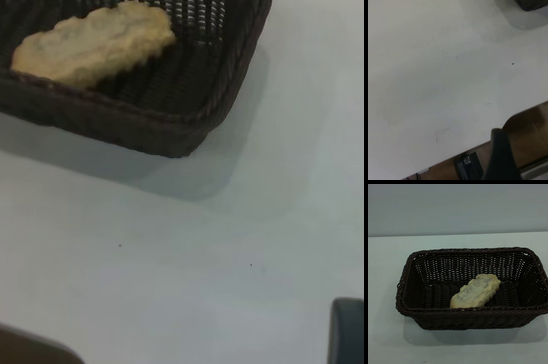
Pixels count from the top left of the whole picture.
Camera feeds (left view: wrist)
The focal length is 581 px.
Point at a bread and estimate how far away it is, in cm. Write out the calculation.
Location: (94, 42)
Edges: (79, 18), (106, 78)
Size in the image = sqrt((106 - 79)^2 + (78 - 18)^2) = 66 px
Actual size ≈ 6.1 cm
Depth = focal length * actual size / size in the image = 581 * 6.1 / 66 = 53.7 cm
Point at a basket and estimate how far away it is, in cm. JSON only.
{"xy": [213, 103], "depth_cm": 42.3}
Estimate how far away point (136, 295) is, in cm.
45.1
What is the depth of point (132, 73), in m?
0.546
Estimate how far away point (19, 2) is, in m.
0.590
